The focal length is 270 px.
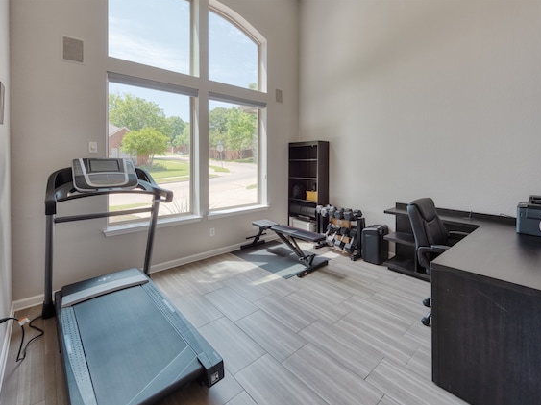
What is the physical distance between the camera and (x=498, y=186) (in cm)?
300

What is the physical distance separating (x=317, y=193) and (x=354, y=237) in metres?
1.10

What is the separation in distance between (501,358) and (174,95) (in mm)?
4151

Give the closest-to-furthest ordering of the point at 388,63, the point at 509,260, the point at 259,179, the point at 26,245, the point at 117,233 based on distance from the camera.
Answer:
the point at 509,260
the point at 26,245
the point at 117,233
the point at 388,63
the point at 259,179

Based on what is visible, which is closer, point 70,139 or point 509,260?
point 509,260

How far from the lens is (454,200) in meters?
3.34

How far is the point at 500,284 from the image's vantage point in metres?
1.37

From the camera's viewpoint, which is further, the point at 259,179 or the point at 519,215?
the point at 259,179

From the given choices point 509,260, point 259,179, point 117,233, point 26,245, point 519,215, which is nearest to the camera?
point 509,260

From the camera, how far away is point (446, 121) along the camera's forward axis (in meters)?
3.34

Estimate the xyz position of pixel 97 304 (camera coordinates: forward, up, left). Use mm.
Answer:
(2281, -867, 1461)

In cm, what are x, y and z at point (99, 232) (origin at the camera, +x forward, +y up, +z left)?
(309, -35, 196)

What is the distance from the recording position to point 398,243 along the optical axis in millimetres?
3698

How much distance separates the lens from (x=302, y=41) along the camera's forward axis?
5104 millimetres

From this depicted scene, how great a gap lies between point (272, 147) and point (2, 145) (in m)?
3.48

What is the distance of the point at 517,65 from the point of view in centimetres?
281

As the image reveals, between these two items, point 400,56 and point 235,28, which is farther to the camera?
point 235,28

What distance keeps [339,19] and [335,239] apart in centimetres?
368

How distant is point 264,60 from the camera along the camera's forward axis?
4695mm

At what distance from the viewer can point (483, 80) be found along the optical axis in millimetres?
3034

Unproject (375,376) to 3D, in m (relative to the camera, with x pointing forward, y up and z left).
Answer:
(1.75, -1.16, -0.70)

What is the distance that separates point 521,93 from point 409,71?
51.4 inches

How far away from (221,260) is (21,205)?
2.27 meters
